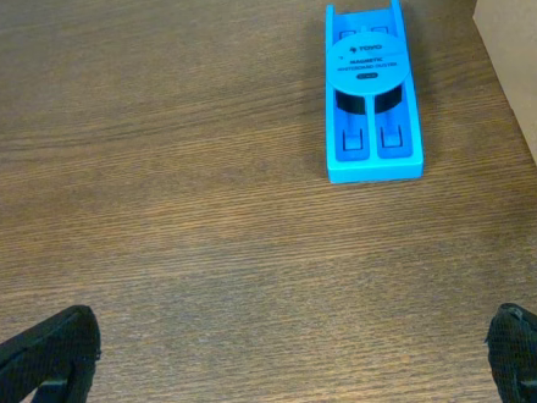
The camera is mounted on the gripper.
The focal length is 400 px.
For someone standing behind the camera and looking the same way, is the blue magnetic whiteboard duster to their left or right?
Right
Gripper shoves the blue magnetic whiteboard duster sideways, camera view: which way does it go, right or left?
Right
